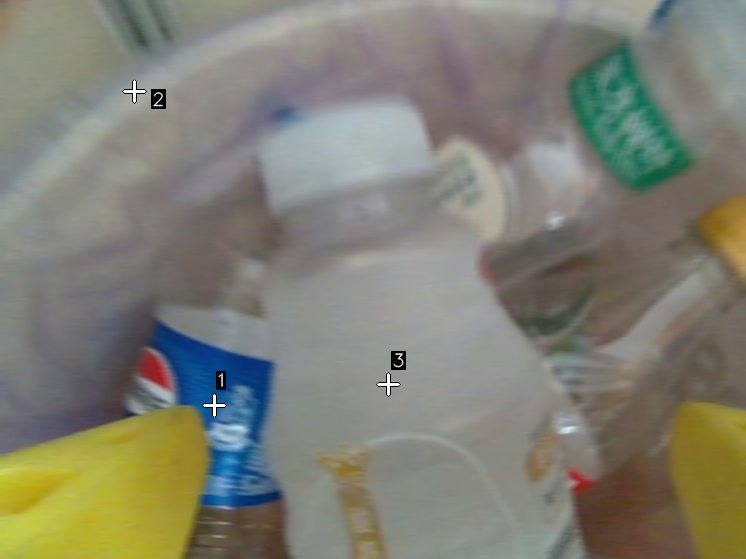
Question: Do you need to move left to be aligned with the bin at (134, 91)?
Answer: yes

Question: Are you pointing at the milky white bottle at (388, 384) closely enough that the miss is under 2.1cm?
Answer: yes

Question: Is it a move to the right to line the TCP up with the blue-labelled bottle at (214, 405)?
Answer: no

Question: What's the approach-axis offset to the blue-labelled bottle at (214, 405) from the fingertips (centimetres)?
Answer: Approx. 3.8cm.

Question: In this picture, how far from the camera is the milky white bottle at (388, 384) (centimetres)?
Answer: About 10.2cm.

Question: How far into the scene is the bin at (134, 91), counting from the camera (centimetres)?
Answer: The bin at (134, 91) sits about 12.4cm away.

